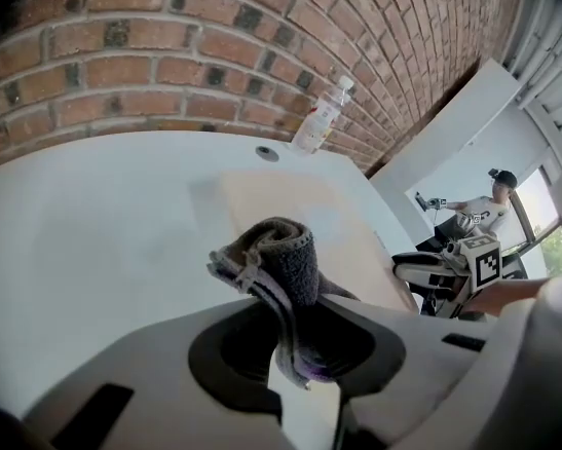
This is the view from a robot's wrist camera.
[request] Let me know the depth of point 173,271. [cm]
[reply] 15.2
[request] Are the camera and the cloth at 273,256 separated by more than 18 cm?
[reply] No
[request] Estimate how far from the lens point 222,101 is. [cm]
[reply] 25.7
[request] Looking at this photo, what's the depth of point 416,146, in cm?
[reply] 73.0
